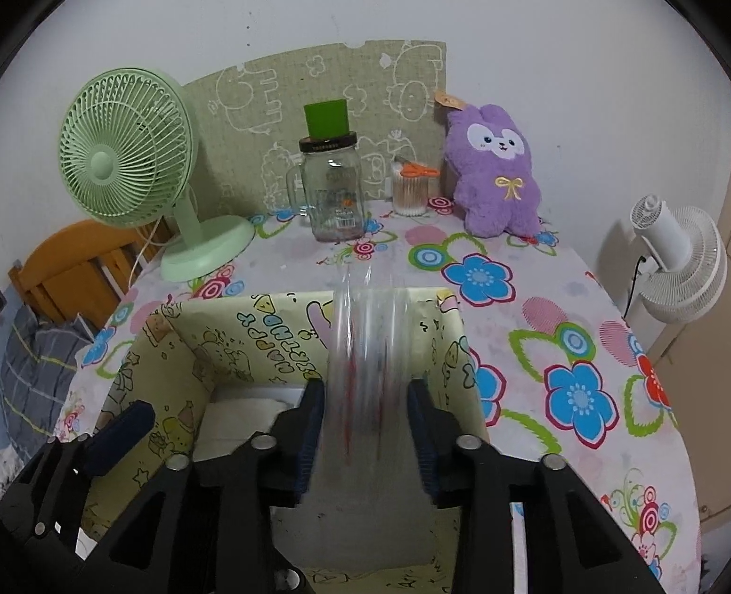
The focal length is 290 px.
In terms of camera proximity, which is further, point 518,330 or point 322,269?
point 322,269

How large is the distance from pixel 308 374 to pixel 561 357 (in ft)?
0.732

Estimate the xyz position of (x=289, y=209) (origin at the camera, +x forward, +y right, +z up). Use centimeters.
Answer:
(50.0, -13.7, 16.0)

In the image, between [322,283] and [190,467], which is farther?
[322,283]

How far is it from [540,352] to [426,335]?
0.464ft

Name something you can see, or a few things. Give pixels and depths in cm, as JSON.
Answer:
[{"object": "box", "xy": [234, 339], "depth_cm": 17.5}, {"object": "plush", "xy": [497, 176], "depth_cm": 34.1}]

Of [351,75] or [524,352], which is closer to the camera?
[524,352]

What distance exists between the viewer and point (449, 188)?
0.462 metres

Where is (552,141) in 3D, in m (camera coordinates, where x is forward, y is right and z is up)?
(0.406, 0.350, 0.300)

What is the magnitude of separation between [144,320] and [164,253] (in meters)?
0.151

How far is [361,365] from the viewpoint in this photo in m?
0.129

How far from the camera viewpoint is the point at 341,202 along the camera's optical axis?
355 millimetres

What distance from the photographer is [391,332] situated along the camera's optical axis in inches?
5.61

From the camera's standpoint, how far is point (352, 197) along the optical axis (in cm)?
35.5

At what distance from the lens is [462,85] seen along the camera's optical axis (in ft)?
1.184

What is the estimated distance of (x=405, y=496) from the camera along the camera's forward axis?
0.148 metres

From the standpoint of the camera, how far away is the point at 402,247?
37.0 cm

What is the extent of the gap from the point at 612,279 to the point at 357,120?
78.3 cm
